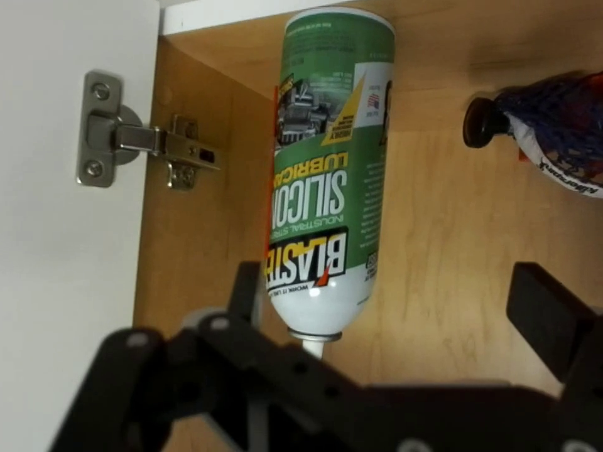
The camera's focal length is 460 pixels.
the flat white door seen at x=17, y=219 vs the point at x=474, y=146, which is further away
The point at x=474, y=146
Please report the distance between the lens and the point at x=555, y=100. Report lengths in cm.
31 centimeters
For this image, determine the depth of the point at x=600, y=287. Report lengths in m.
0.41 meters
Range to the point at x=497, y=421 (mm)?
86 millimeters
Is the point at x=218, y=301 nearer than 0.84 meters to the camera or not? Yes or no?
Yes
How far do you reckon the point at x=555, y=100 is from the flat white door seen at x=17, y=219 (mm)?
335 millimeters
